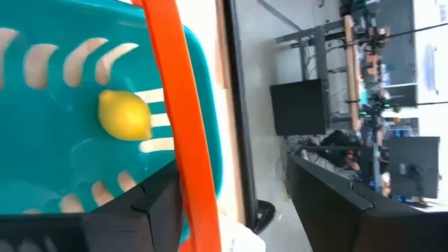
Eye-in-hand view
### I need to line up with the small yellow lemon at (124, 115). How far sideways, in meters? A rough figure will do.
left: 0.09 m

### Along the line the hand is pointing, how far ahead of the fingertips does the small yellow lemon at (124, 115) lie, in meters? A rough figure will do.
0.08 m

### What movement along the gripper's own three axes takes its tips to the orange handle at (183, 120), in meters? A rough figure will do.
left: 0.02 m; up: 0.03 m; back: 0.02 m

